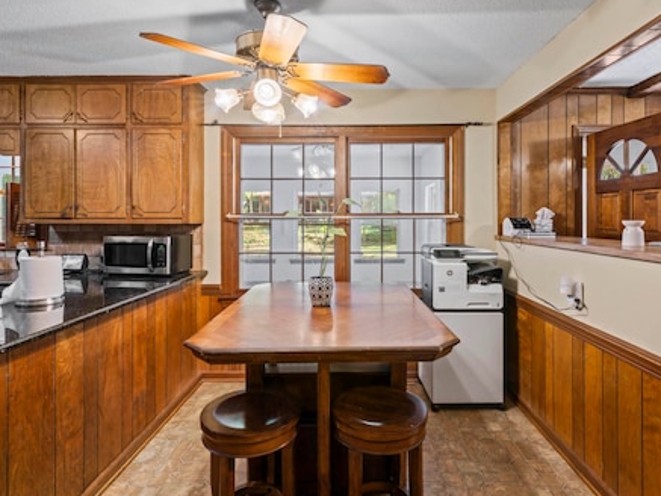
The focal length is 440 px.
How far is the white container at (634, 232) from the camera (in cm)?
215.2
